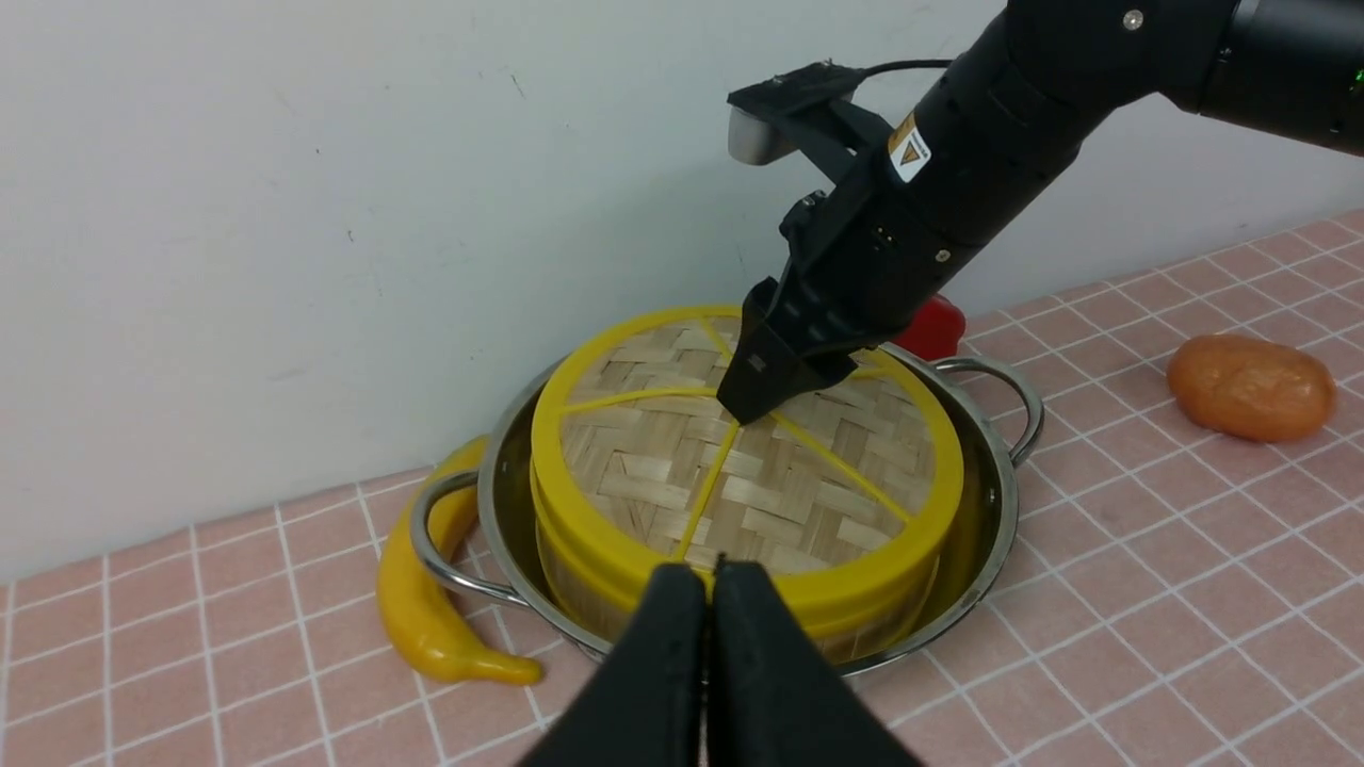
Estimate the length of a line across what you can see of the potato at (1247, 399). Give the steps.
Physical size ≈ 6.3 cm
Edge pixels: (1238, 437), (1262, 341)
Size in the image = √((1262 - 1238)² + (437 - 341)²) = 99 px
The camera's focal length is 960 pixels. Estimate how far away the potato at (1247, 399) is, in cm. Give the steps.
Depth = focal length × physical size / size in the image = 960 × 6.3 / 99 = 61.1 cm
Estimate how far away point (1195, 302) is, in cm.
75.9
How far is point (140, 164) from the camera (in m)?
0.425
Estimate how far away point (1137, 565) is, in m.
0.546
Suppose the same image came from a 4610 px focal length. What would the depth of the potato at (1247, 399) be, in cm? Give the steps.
Depth = focal length × physical size / size in the image = 4610 × 6.3 / 99 = 293.4 cm
